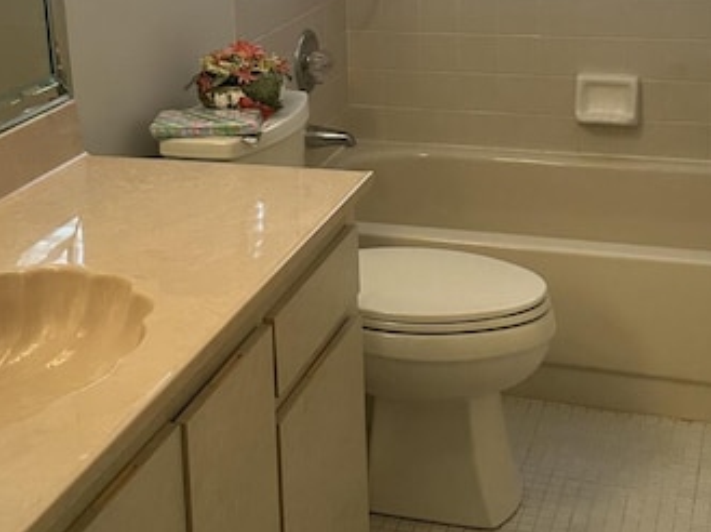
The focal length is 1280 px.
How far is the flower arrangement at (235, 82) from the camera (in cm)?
252.0
